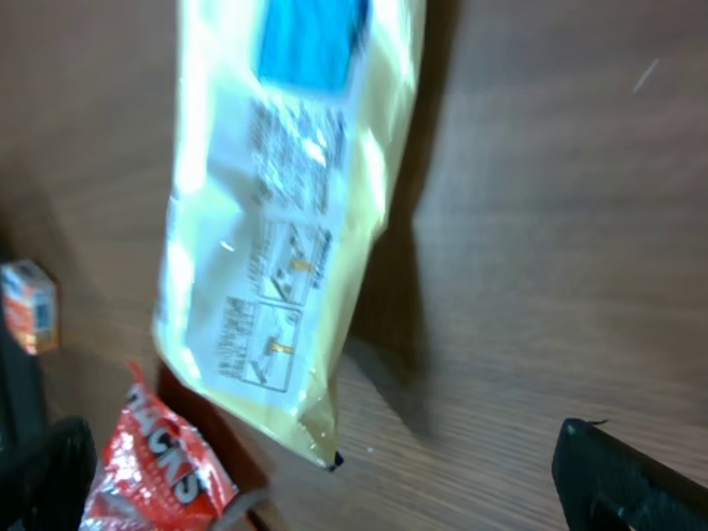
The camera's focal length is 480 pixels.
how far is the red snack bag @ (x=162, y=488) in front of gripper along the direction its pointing Around 135 millimeters
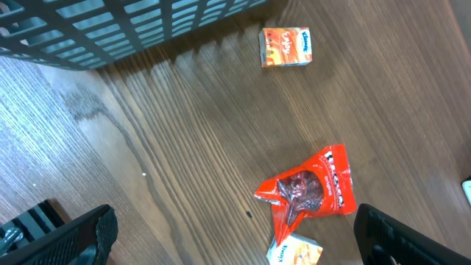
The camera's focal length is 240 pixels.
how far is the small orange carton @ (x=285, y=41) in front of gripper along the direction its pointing Around 299 millimeters
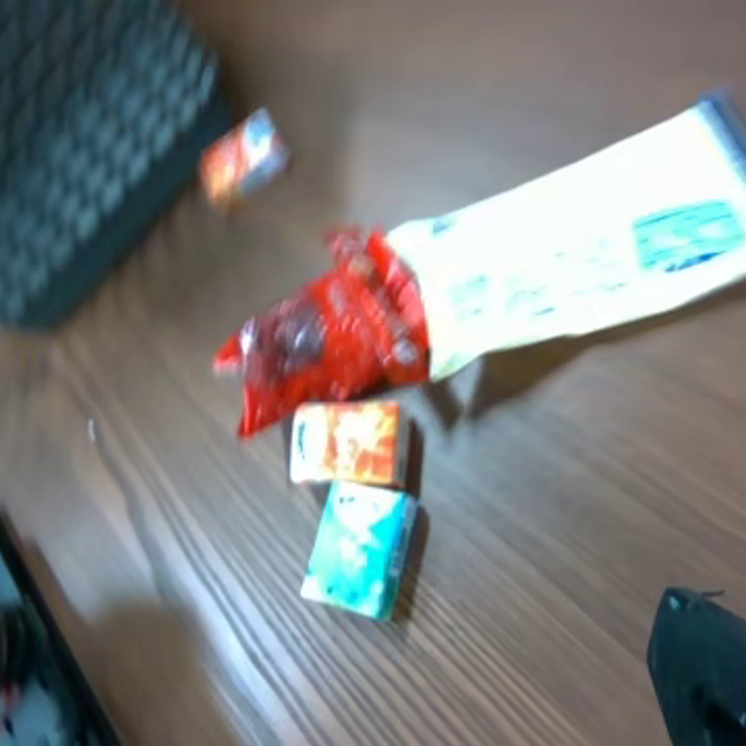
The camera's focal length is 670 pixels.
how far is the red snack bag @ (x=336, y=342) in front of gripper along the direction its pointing Around 349 millimeters
